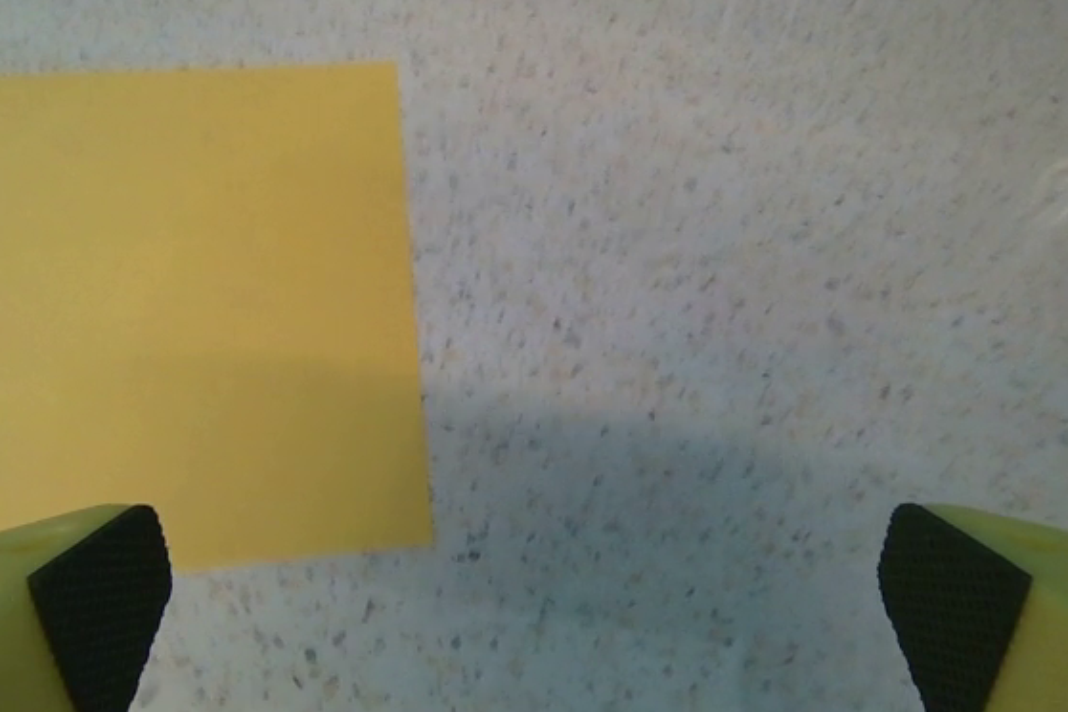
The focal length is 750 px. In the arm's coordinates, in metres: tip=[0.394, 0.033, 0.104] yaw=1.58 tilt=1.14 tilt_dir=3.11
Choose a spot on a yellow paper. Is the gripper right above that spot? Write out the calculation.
Yellow paper: at (154, 267)
Going straight down, the gripper lands at: (486, 686)
Gap right in the image ≈ -0.105 m
Gap up in the image ≈ 0.113 m
Image right, in the arm's axes = (cos(yaw), sin(yaw)) = (cos(1.58), sin(1.58)) = (-0.009, 1.000)
Image up, in the arm's axes = (-sin(yaw), cos(yaw)) = (-1.000, -0.009)
Move = gap right × image right + gap up × image up = -0.105 × (-0.009, 1.000) + 0.113 × (-1.000, -0.009) = (-0.112, -0.106) m
Goal = tip + move = (0.394, 0.033) + (-0.112, -0.106) = (0.282, -0.073) m
Distance to move = √((-0.112)² + (-0.106)²) = 0.154 m
Lined up (within 0.02 m)? 0.154 ≥ 0.02, so no
